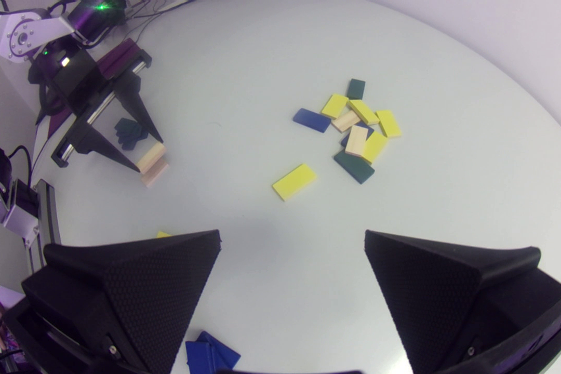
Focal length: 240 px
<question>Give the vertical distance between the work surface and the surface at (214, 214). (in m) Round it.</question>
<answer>0.00</answer>
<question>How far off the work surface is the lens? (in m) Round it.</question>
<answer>0.22</answer>
